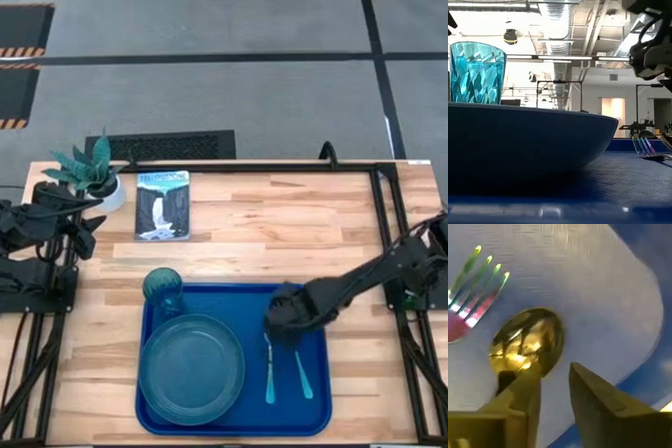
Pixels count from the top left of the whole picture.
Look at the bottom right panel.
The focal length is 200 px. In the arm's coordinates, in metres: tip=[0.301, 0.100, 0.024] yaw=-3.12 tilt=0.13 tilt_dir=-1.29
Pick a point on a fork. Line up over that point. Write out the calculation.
Fork: at (459, 305)
Where the gripper would land: (552, 357)
Error right in the image ~ -0.061 m
Error up in the image ~ 0.033 m
Image right, in the arm's axes = (cos(yaw), sin(yaw)) = (cos(-3.12), sin(-3.12)) = (-1.000, -0.022)
Image up, in the arm's axes = (-sin(yaw), cos(yaw)) = (0.022, -1.000)
Move = error right * image right + error up * image up = -0.061 * (-1.000, -0.022) + 0.033 * (0.022, -1.000) = (0.062, -0.032) m
Target = tip + move = (0.301, 0.100) + (0.062, -0.032) = (0.363, 0.068) m
Distance to move = sqrt(0.062**2 + (-0.032)**2) = 0.070 m
Lined up before moving (within 0.02 m)? 0.070 >= 0.02, so no
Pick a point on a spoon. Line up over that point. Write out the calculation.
Spoon: at (524, 342)
Where the gripper would land: (552, 357)
Error right in the image ~ -0.018 m
Error up in the image ~ 0.011 m
Image right, in the arm's axes = (cos(yaw), sin(yaw)) = (cos(-3.12), sin(-3.12)) = (-1.000, -0.022)
Image up, in the arm's axes = (-sin(yaw), cos(yaw)) = (0.022, -1.000)
Move = error right * image right + error up * image up = -0.018 * (-1.000, -0.022) + 0.011 * (0.022, -1.000) = (0.018, -0.011) m
Target = tip + move = (0.301, 0.100) + (0.018, -0.011) = (0.319, 0.089) m
Distance to move = sqrt(0.018**2 + (-0.011)**2) = 0.021 m
Lined up before moving (within 0.02 m)? 0.021 >= 0.02, so no
